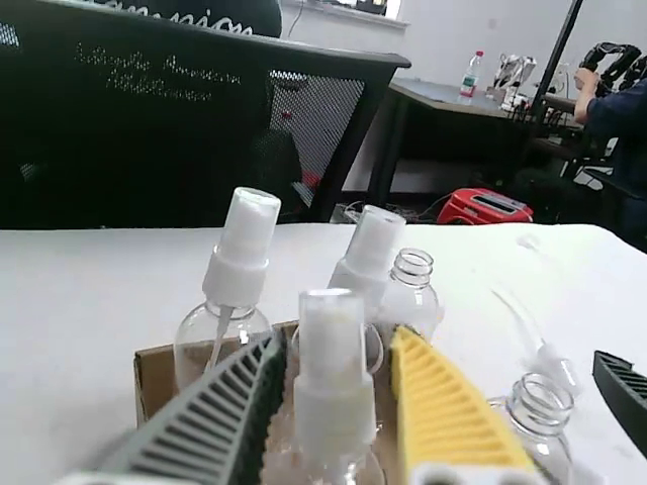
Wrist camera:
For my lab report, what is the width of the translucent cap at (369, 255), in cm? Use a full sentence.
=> From the image, the width of the translucent cap at (369, 255) is estimated at 1.8 cm.
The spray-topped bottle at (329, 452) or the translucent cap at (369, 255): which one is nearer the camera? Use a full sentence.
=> From the camera's viewpoint, the closer of the spray-topped bottle at (329, 452) and the translucent cap at (369, 255) is the spray-topped bottle.
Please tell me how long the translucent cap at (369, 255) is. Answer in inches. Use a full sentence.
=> The span of the translucent cap at (369, 255) along its longest direction is 1.1 in.
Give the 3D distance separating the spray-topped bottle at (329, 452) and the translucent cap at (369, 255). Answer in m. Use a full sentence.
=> The straight-line distance between the spray-topped bottle at (329, 452) and the translucent cap at (369, 255) is 0.084 m.
